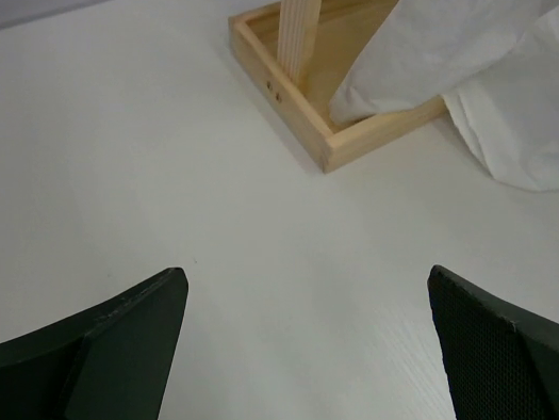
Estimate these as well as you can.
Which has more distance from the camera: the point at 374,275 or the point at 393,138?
the point at 393,138

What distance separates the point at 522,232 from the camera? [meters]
0.472 metres

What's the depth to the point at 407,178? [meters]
0.499 metres

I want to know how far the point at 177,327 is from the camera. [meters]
0.143 metres

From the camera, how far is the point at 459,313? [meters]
0.115 metres

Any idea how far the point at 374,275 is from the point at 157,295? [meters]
0.345 metres

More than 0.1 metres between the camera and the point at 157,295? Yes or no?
yes

